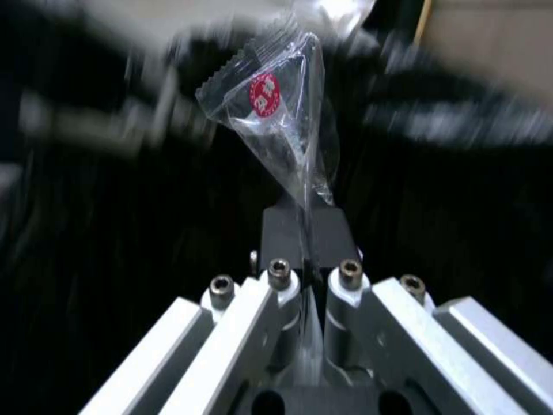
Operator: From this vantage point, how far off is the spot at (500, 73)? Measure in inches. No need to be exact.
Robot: Around 24 inches.
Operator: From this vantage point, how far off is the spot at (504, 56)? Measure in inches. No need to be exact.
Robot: Around 24 inches.
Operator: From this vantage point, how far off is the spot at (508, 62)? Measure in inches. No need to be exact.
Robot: Around 24 inches.
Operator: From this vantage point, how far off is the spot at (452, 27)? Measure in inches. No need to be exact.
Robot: Around 28 inches.
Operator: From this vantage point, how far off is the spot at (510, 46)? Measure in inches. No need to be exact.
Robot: Around 24 inches.
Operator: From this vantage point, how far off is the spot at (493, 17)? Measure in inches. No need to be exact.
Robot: Around 25 inches.
